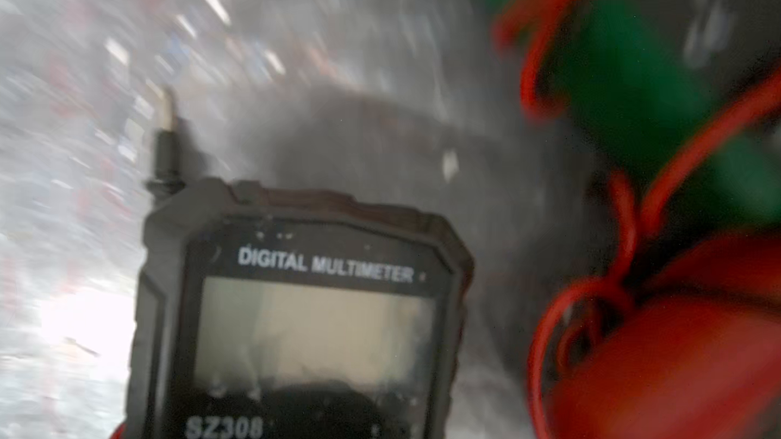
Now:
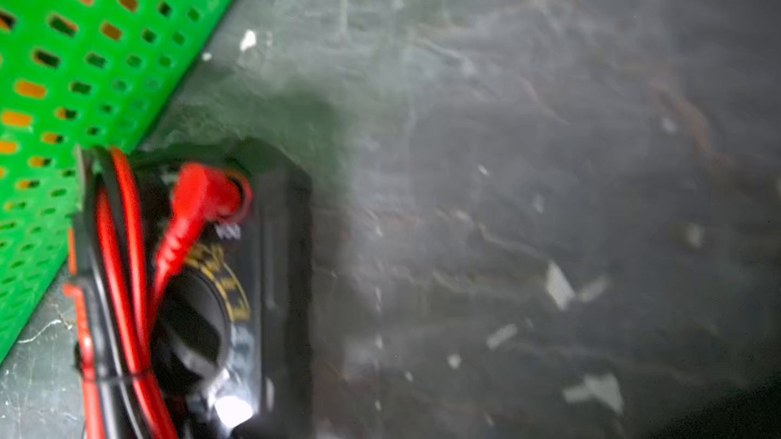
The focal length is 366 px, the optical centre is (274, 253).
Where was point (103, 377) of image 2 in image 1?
out of view
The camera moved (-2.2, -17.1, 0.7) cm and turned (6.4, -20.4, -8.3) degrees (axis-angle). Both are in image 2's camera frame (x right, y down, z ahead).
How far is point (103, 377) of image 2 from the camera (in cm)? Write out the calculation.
In image 1: out of view, so can't triangulate
Estimated depth ≈ 8.7 cm
